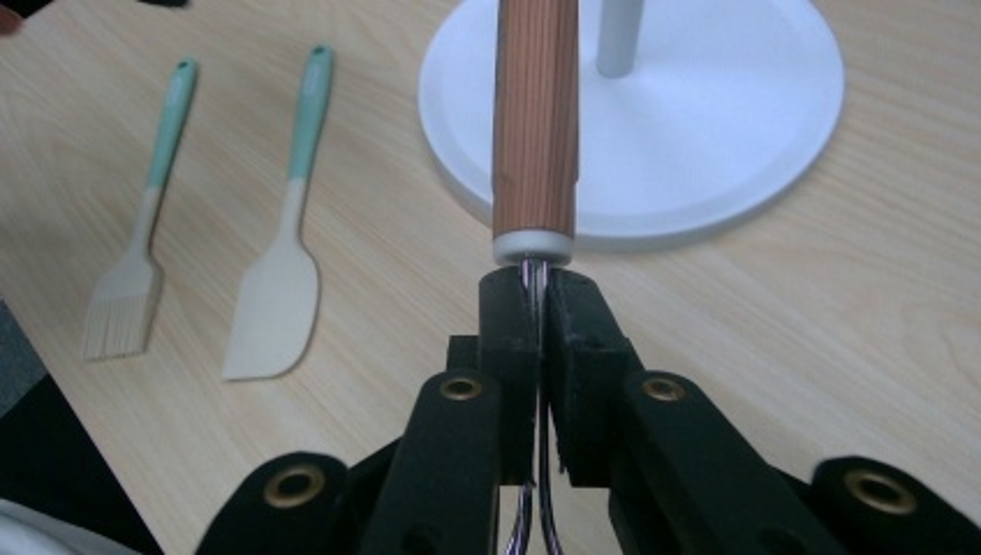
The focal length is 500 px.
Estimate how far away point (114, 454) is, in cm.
21.4
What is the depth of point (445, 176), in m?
0.252
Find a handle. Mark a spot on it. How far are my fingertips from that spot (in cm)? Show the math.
Where the fingertips would meet: pixel (528, 315), depth ≈ 11.2 cm
Handle: pixel (533, 128), depth ≈ 9.6 cm
Ahead = object depth − fingertip depth = 9.6 − 11.2 = -1.6 cm
Right of the fingertips ≈ 0.0 cm
Down from the fingertips ≈ -3.7 cm
Total distance = √(ahead² + right² + down²) = √((-1.6)² + 0.0² + (-3.7)²) = 4.0 cm
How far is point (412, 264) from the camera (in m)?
0.234
